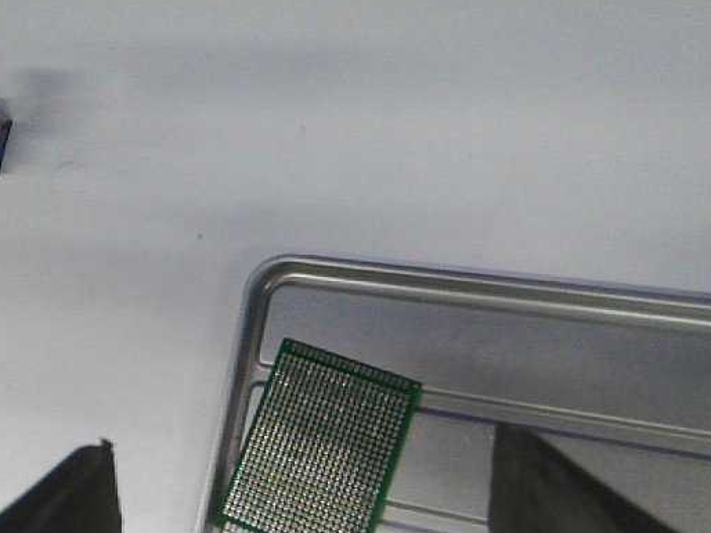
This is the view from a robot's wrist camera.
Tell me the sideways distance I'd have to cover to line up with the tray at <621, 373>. Looks like 11.9 centimetres to the right.
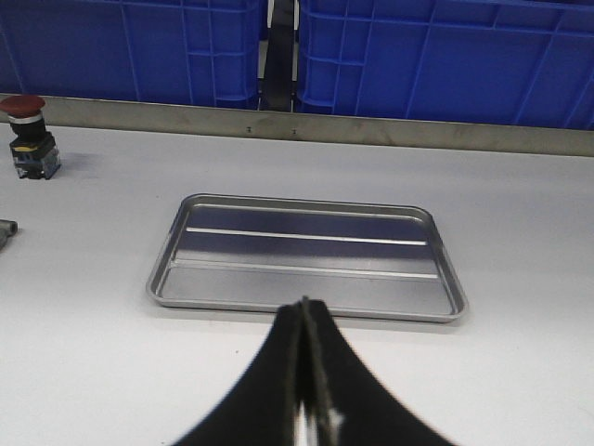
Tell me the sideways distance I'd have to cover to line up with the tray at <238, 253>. Looks like 5.2 centimetres to the left.
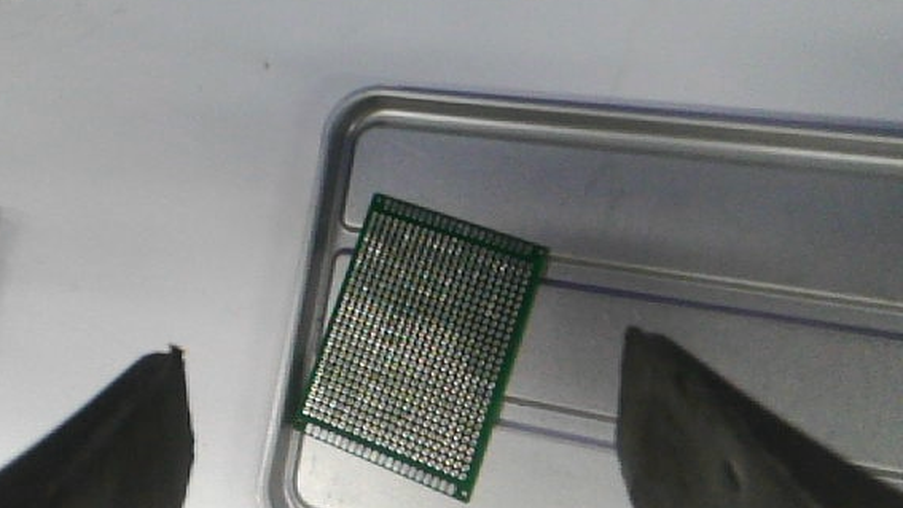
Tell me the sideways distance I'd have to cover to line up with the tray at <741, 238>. Looks like 10.0 centimetres to the right.
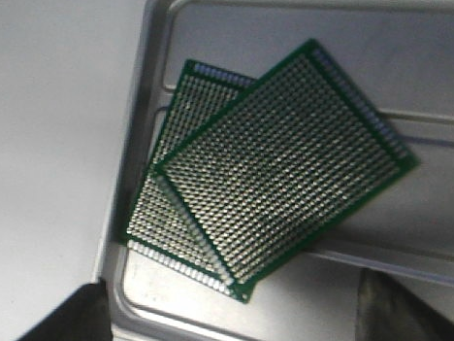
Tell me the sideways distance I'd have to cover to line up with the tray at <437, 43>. Looks like 6.9 centimetres to the right.
